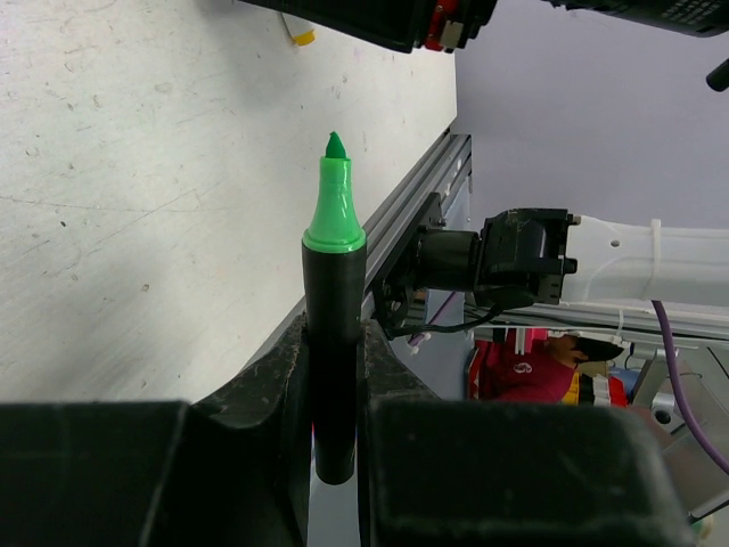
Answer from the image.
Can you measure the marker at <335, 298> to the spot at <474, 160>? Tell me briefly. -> Around 0.631 m.
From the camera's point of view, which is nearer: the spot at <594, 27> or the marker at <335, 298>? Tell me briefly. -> Closer: the marker at <335, 298>
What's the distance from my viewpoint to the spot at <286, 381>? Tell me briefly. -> The spot at <286, 381> sits about 0.091 m away.
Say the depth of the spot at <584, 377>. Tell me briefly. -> Approximately 2.668 m.
